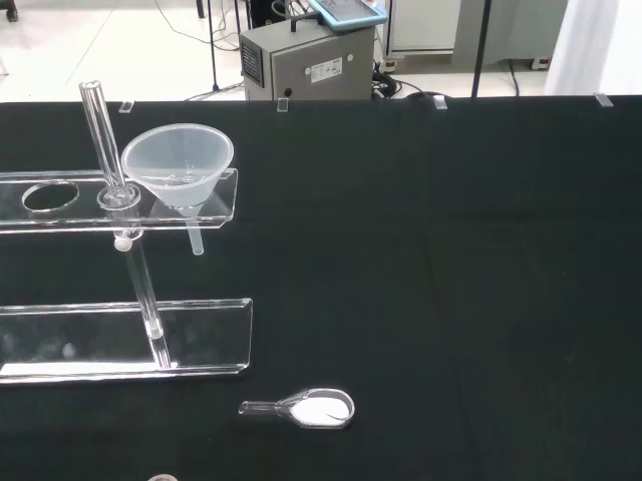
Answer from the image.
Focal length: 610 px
### Distance from point (x=465, y=133) to point (x=396, y=56) in cm? Leave out the unit.
179.0

### Let me check the distance from point (x=153, y=380) to point (x=391, y=94). Answer in cm. Leave out the unit.
210.1

### In this image, which is closer: point (x=396, y=56) or point (x=153, y=380)?
point (x=153, y=380)

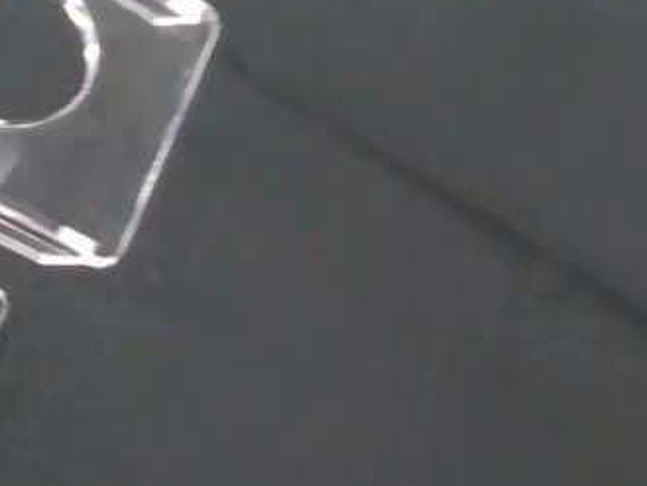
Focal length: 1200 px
### Distance from point (x=56, y=233) to point (x=254, y=475) in cm? Leave out the unit.
23.3

### Let me check the distance from point (x=12, y=477) to point (x=482, y=349). Answer in cm. Leave out the unit.
22.0

### In this image, which is closer: point (x=56, y=233) or point (x=482, y=349)?
point (x=56, y=233)

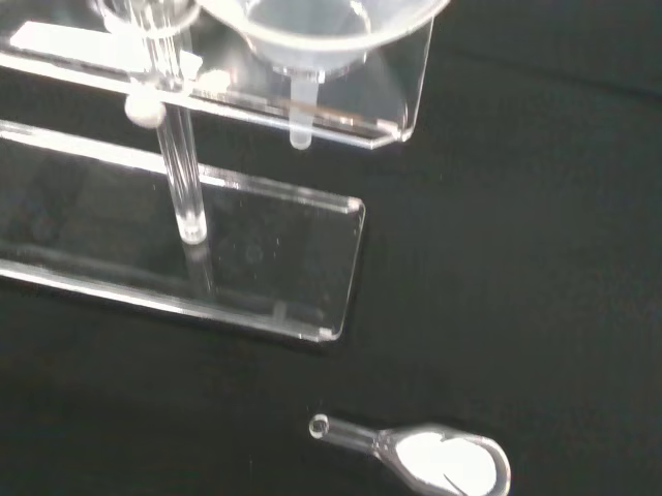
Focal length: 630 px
### Distance from point (x=30, y=22) to point (x=87, y=353) in cm? Leave out the unit.
19.3

### Let me check the distance from point (x=16, y=226) to point (x=519, y=407). Answer in cm. Leave out the unit.
31.1

### In this image, which is closer: point (x=110, y=333) or point (x=30, y=22)?
point (x=30, y=22)

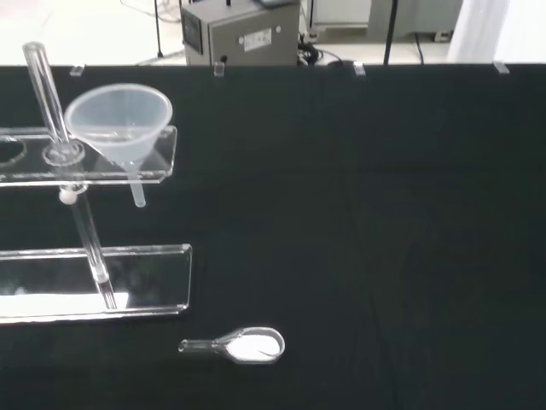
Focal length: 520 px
### Distance from point (x=255, y=156) to point (x=136, y=283) in cm? Leave out the unit.
28.4

### Let me check the distance from point (x=267, y=46) to point (x=490, y=267). Answer in cm. Leave out the unit.
157.3

### In this image, which is closer: point (x=255, y=156) or point (x=267, y=46)?
point (x=255, y=156)

